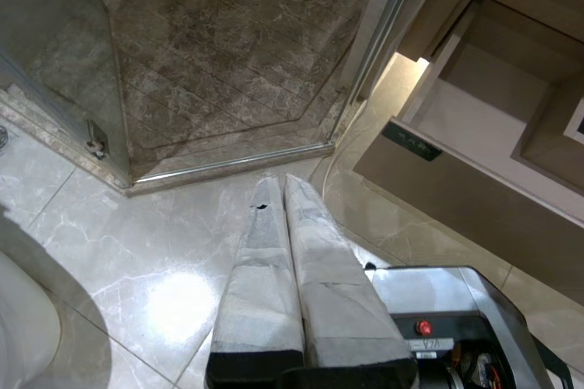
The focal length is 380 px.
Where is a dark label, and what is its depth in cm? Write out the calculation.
Position in the image: (394, 132)
Opposite edges: (385, 127), (436, 157)
Apparent size = √((436 − 385)² + (157 − 127)²) = 59 px
Physical size ≈ 9.2 cm
Depth = focal length × physical size / apparent size = 380 × 9.2 / 59 = 59.3 cm
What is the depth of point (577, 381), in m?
0.932
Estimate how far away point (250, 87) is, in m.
1.048
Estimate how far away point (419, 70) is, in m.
1.094
